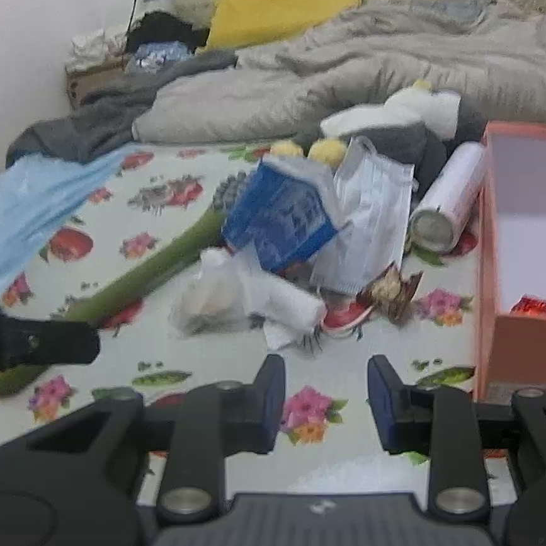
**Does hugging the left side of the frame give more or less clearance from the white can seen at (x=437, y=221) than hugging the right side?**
more

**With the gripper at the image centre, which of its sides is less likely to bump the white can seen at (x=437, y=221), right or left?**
left

